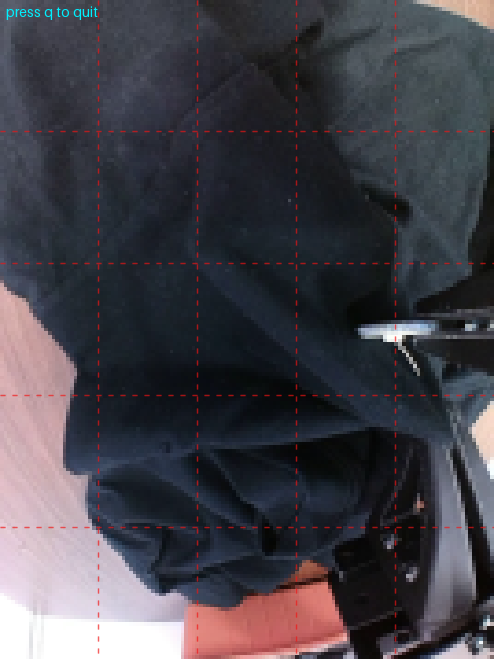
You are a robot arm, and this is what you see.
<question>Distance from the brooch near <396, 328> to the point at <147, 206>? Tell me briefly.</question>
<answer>Roughly 99 mm in a straight line.</answer>
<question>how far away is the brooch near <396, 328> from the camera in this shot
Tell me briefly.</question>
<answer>That's 95 mm.</answer>
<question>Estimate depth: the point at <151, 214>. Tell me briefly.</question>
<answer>Somewhere near 128 mm.</answer>
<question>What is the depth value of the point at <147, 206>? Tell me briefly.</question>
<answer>I'd say 126 mm.</answer>
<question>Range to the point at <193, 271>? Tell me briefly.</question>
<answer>About 139 mm from the camera.</answer>
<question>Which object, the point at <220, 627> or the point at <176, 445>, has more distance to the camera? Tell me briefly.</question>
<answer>The farther one is the point at <220, 627>.</answer>
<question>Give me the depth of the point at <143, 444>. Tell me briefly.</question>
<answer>Depth: 140 mm.</answer>
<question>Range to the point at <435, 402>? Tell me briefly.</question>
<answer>The camera is 97 mm from the point at <435, 402>.</answer>
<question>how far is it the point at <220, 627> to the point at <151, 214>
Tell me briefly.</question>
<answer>Looks like 484 mm.</answer>
